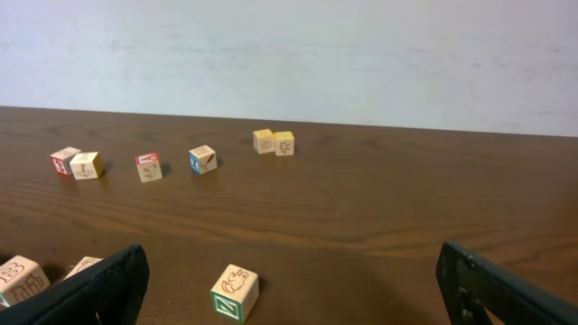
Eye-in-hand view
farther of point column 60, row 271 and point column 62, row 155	point column 62, row 155
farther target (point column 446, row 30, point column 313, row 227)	point column 446, row 30
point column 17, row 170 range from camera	0.44 meters
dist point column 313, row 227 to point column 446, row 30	0.41 meters
